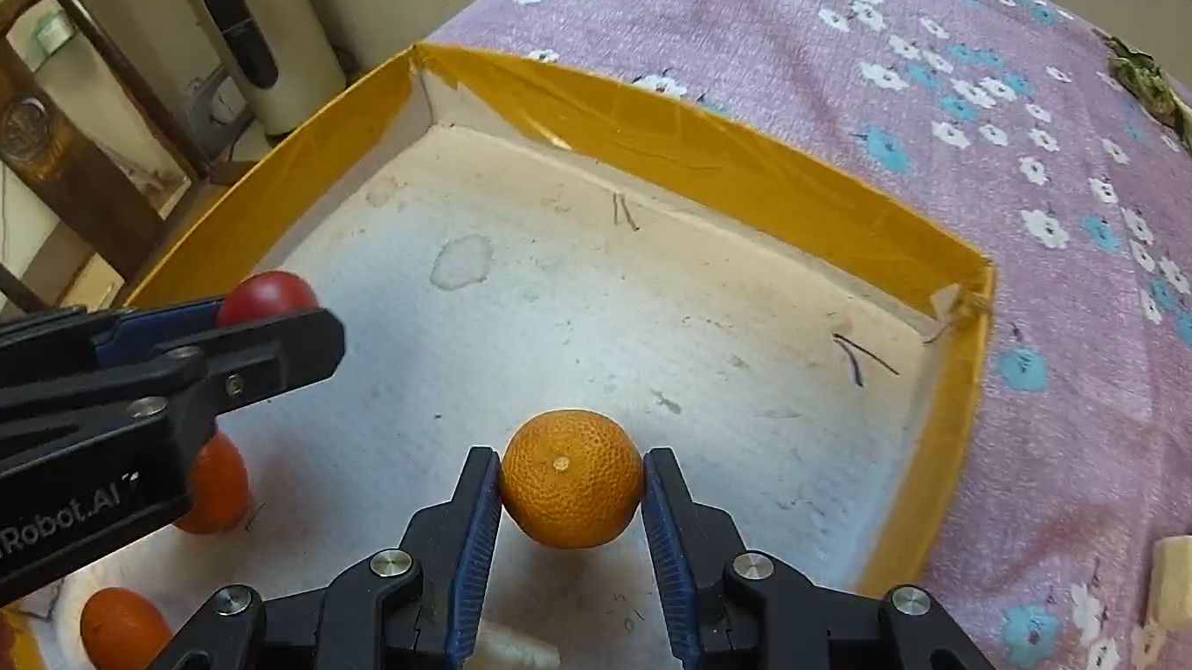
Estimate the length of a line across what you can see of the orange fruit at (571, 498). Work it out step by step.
Physical span ≈ 3.0 cm
Opposite edges: (571, 410), (571, 548)
Span in pixels = 548 - 410 = 138 px
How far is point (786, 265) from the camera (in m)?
0.165
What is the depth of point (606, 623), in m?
0.120
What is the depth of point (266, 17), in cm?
125.3
